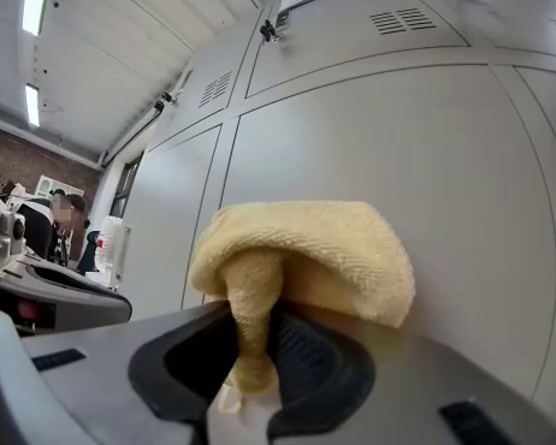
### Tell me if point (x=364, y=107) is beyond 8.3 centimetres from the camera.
yep

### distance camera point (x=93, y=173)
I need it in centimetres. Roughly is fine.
277 centimetres

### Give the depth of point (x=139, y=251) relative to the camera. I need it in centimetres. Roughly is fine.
24 centimetres

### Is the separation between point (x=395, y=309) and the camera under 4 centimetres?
nope

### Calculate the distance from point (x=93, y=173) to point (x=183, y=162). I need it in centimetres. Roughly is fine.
479 centimetres

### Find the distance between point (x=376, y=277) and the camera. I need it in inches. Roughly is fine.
3 inches

